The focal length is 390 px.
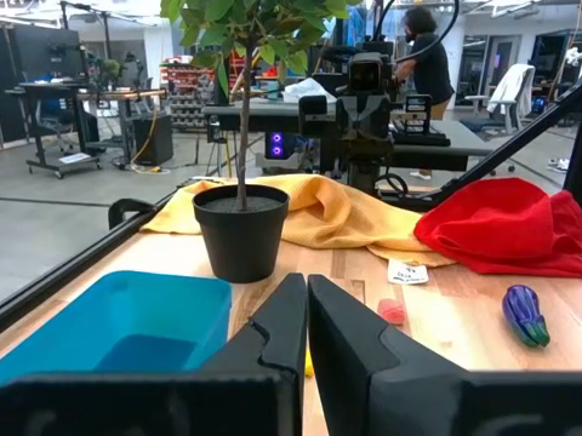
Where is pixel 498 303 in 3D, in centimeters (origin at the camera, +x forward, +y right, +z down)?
(48.1, 24.8, 10.3)

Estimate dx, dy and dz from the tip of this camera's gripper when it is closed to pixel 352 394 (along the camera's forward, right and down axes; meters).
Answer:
(-0.043, 0.006, 0.010)

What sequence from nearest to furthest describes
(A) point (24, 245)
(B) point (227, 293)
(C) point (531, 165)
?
(B) point (227, 293) < (A) point (24, 245) < (C) point (531, 165)

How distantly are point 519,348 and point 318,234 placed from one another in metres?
0.311

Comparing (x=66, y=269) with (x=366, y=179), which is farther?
(x=366, y=179)

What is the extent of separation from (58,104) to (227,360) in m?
4.916

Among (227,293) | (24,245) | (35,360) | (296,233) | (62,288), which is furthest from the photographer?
(24,245)

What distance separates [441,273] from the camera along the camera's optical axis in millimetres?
547

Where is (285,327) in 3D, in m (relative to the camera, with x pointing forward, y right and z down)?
(0.072, -0.001, 0.020)

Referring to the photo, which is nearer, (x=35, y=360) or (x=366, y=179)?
(x=35, y=360)

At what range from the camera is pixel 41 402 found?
34 mm

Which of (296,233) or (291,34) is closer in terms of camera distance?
(291,34)

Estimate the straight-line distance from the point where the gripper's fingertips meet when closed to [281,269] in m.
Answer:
0.449

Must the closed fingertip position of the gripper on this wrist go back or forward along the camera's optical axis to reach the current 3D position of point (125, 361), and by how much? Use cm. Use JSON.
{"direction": "forward", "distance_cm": 25.1}

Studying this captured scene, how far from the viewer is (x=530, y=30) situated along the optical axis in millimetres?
4701

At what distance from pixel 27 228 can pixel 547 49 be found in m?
5.650

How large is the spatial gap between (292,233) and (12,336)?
398 millimetres

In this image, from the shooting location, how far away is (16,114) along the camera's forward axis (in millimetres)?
4535

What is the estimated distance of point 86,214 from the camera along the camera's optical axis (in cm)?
280.7

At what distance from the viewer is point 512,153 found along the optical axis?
0.754 metres

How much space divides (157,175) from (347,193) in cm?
343.2

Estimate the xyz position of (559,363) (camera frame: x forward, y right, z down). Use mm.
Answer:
(385, 256, 140)

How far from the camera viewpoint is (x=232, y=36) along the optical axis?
1.374 feet

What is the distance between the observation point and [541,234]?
54.1cm

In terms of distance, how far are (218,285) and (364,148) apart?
0.449 metres

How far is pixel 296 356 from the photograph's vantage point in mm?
62

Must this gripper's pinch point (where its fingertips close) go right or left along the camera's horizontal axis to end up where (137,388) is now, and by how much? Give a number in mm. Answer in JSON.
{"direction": "left", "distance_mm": 18}
